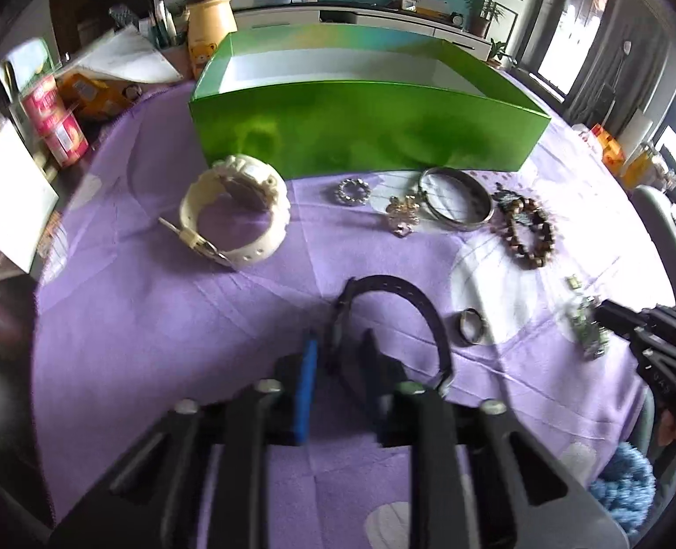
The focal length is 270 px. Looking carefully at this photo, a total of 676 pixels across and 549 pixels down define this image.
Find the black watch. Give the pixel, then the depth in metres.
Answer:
[407, 305], 0.143 metres

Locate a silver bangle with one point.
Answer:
(456, 200)

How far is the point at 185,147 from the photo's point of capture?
0.189m

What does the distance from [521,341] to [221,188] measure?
0.694 feet

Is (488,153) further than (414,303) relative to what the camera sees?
Yes

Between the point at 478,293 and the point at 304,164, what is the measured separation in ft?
0.454

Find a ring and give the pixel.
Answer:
(472, 326)

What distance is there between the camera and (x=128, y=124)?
0.208 m

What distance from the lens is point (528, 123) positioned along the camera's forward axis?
155 mm

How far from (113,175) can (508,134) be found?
34.6cm

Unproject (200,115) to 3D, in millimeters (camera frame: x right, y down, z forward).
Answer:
(-74, -85, 112)

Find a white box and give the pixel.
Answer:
[8, 195]

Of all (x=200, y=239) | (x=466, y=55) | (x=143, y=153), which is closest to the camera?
(x=200, y=239)

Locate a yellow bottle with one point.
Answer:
(210, 28)

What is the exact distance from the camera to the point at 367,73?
27.7 centimetres

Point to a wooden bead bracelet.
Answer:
[529,234]

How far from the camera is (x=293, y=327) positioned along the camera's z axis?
0.132 metres

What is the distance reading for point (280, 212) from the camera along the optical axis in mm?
134

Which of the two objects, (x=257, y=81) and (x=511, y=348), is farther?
(x=257, y=81)

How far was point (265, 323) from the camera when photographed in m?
0.132

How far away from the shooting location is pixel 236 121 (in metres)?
0.124

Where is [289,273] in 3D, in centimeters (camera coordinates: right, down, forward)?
(-2.6, -0.1, 14.5)

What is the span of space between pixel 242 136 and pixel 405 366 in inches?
6.06
